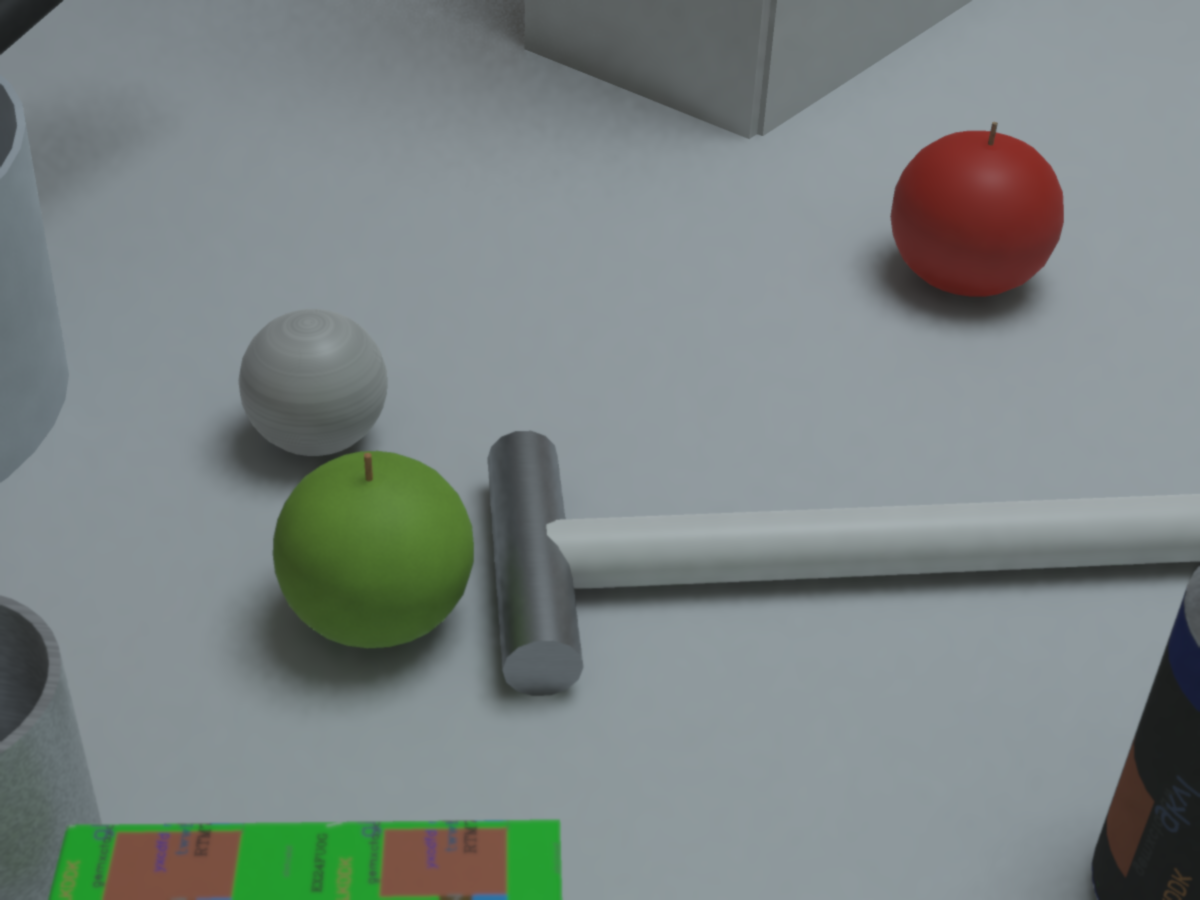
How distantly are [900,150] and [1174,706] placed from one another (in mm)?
473

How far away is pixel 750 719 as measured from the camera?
56.4cm

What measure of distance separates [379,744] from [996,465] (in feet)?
0.90

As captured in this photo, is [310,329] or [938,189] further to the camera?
[938,189]

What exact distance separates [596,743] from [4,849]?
193 millimetres

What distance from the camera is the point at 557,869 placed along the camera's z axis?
0.32 metres

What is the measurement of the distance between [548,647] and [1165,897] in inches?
7.97

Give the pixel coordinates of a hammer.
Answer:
[775,548]

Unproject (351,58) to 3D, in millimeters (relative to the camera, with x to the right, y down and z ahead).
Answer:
(-136, -215, 926)

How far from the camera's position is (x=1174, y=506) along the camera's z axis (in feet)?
2.02

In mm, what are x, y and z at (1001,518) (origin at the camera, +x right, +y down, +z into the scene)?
(145, 25, 609)

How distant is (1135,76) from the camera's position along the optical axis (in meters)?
0.94

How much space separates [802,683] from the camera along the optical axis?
577mm

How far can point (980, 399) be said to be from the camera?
2.312 feet

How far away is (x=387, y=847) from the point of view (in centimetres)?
32.3

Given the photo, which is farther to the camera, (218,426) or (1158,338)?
(1158,338)

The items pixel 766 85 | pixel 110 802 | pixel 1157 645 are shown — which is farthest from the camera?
pixel 766 85

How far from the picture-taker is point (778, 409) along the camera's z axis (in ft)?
2.28
